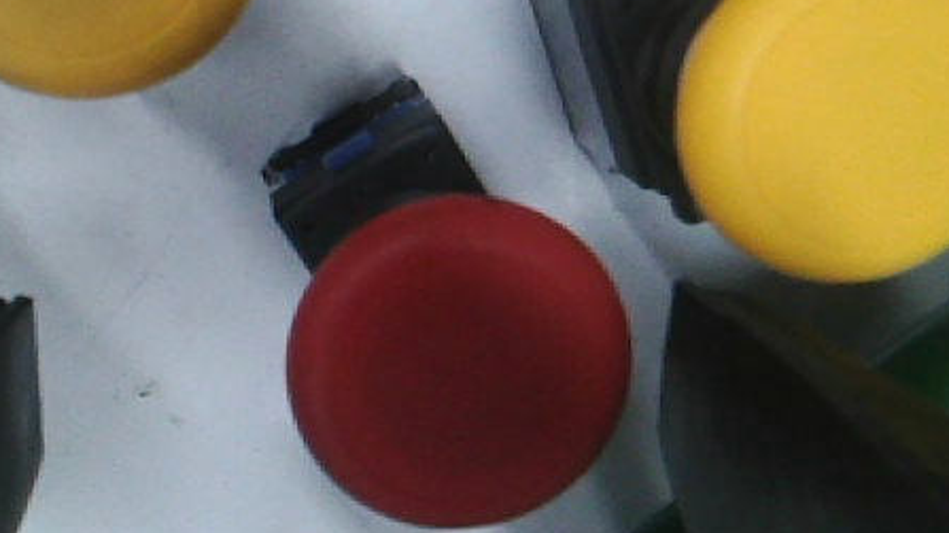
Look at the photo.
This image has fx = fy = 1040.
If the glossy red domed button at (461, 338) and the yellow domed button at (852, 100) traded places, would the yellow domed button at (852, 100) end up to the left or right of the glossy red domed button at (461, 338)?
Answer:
left
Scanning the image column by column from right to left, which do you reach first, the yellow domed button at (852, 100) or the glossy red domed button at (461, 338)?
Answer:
the yellow domed button
